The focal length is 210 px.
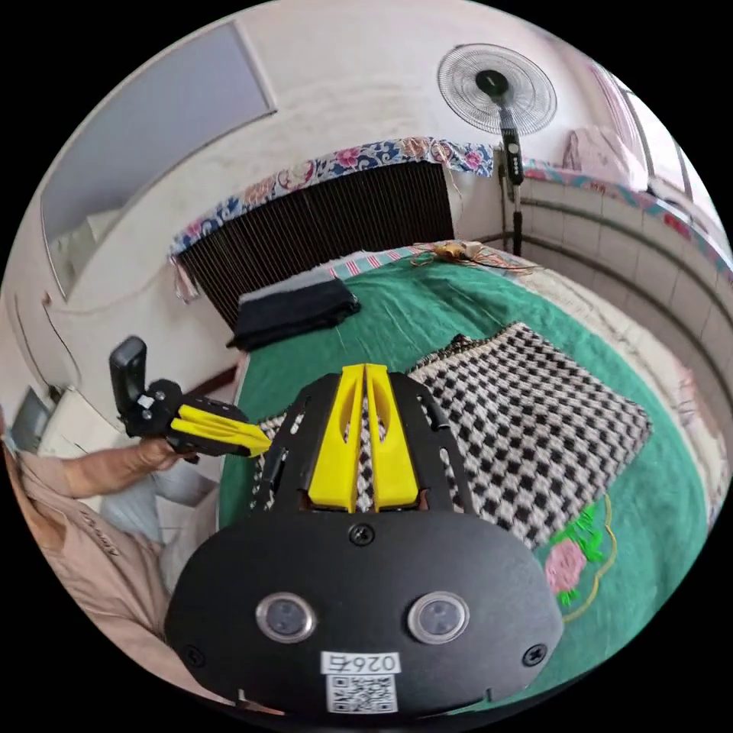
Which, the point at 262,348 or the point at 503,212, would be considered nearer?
the point at 262,348

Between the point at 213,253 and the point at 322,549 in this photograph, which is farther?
the point at 213,253

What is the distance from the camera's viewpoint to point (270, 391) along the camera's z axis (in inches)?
18.87

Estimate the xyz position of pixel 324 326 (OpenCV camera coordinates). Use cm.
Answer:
(-13.0, -13.4, 60.8)

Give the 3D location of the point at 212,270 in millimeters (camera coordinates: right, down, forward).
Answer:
(-712, -464, 762)

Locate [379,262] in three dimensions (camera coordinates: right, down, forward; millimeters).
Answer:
(43, -466, 838)

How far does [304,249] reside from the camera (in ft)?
2.79

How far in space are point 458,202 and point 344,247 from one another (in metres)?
0.69

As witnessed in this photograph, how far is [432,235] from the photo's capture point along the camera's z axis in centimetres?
95.4

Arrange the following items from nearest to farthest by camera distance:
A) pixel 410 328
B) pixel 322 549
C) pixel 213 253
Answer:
pixel 322 549
pixel 410 328
pixel 213 253

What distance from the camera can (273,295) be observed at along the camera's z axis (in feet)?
2.34

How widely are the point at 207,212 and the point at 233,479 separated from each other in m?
1.01

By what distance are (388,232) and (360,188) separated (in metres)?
0.25

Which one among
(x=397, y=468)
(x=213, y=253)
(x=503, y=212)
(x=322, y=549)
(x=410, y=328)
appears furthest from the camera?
(x=503, y=212)

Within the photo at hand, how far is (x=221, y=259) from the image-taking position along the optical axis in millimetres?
747

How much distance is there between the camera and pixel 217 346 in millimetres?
1197

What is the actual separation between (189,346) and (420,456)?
1597 millimetres

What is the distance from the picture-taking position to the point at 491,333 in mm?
417

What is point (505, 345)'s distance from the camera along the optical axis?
0.33 meters

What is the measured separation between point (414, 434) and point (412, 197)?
1.14 meters

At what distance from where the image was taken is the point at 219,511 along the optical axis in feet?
0.92

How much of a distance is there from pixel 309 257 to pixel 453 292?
0.68 metres

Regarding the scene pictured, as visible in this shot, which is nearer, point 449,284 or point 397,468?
point 397,468
